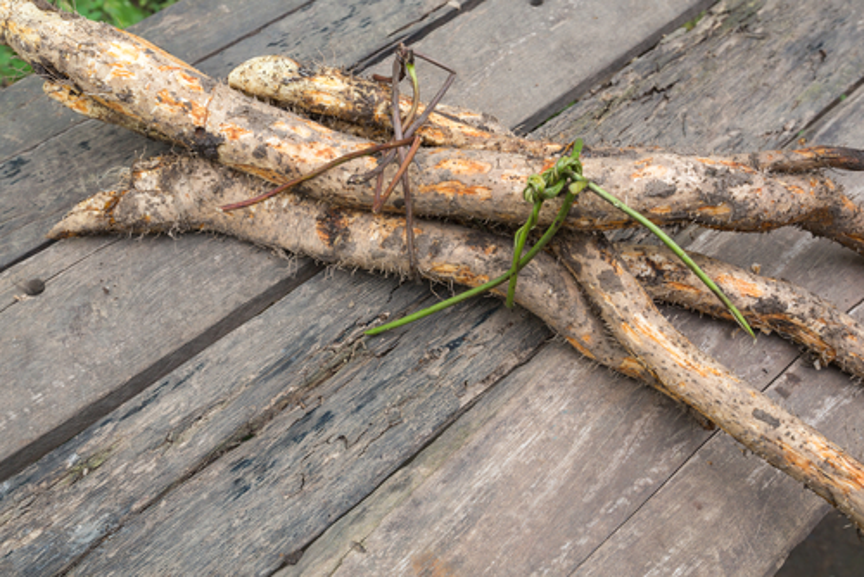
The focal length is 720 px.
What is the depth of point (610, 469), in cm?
46.6
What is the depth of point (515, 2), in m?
0.62
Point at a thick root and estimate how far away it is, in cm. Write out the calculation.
Position in the image: (341, 240)
Edges: (97, 194), (657, 386)
Apparent size = sqrt((657 - 97)^2 + (386 - 194)^2) = 592 px
Real size ≈ 39.9 cm
Distance from the camera = focal length * real size / apparent size = 720 * 39.9 / 592 = 48.5 cm
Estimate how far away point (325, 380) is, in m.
0.49
